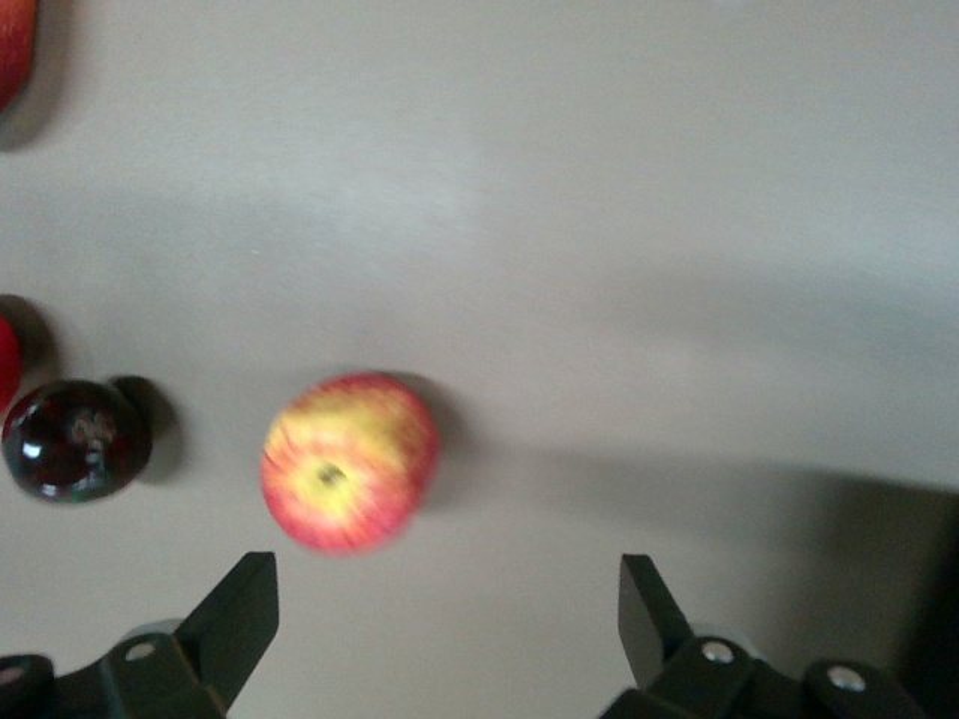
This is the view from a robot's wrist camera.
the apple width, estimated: 78 millimeters
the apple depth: 227 millimeters
